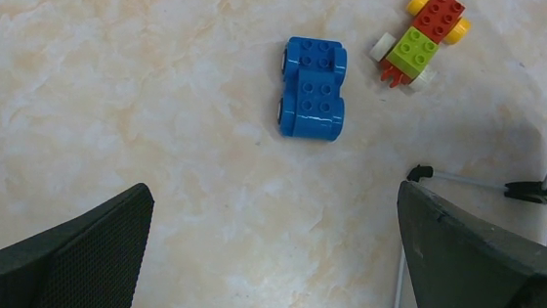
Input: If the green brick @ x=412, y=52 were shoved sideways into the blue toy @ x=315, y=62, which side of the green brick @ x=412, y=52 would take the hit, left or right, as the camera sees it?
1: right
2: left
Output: 2
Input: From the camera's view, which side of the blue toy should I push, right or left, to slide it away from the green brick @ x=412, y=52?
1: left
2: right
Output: 2
